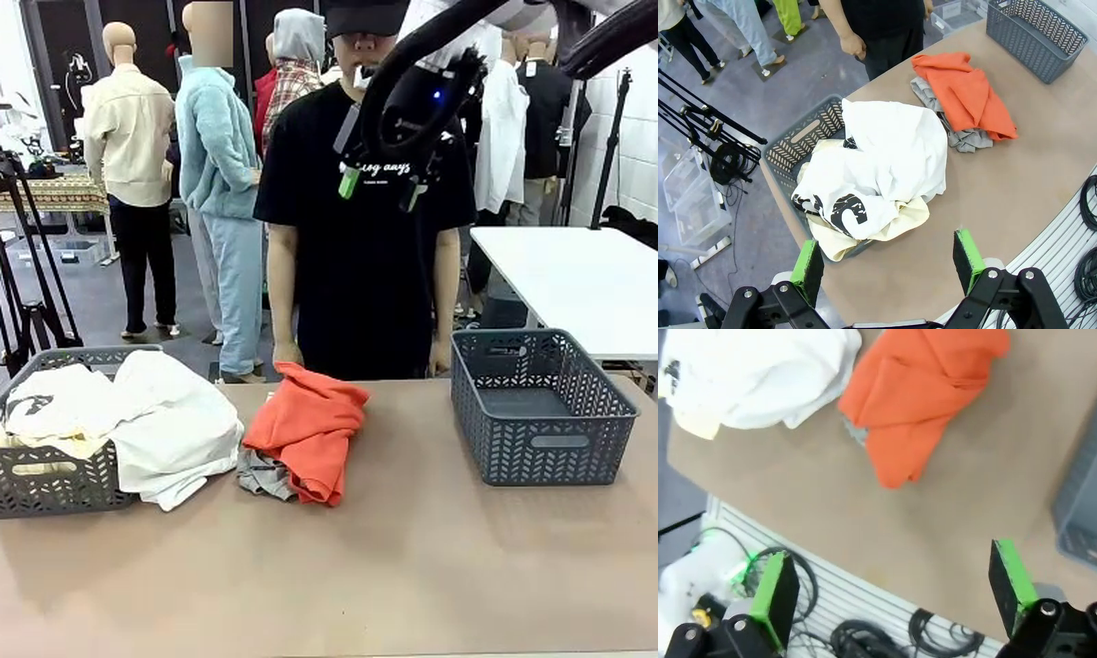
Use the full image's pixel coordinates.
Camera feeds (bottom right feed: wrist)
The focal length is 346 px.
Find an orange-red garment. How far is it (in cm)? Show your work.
Pixel: (922, 372)
Edge pixels: (861, 357), (958, 412)
Size in pixels = sqrt((958 - 861)^2 + (412 - 357)^2) = 112 px
Physical size ≈ 15.9 cm
Depth = focal length * physical size / size in pixels = 346 * 15.9 / 112 = 49.1 cm
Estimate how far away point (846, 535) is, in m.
0.622
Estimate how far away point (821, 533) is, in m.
0.635
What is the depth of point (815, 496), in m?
0.621
